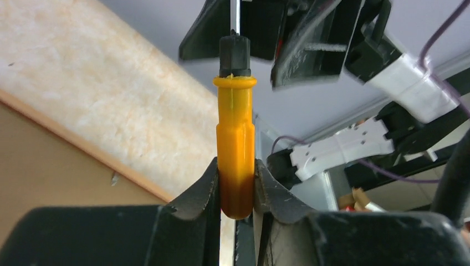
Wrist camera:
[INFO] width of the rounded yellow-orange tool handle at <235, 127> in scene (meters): 0.02
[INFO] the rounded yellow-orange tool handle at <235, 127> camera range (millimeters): 108
